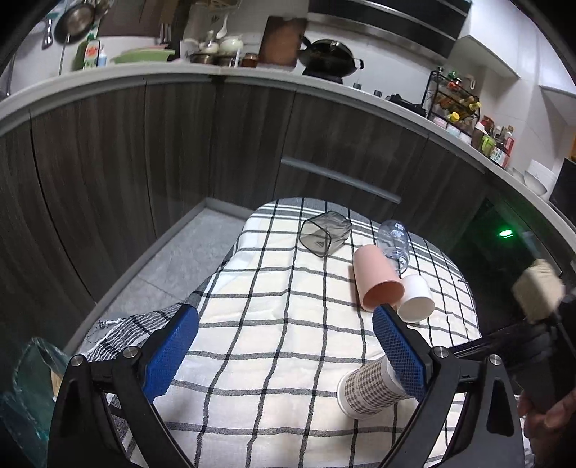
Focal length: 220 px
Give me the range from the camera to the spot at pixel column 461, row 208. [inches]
I'd estimate 33.0 inches.
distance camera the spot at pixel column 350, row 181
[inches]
37.4 inches.
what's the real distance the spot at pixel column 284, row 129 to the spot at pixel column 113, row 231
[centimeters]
Straight line: 79.6 centimeters.
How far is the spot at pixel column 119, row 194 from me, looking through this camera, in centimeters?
55.0 centimeters.
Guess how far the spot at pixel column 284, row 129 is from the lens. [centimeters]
I'd estimate 88.1 centimeters.
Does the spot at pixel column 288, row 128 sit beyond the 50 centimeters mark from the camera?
yes
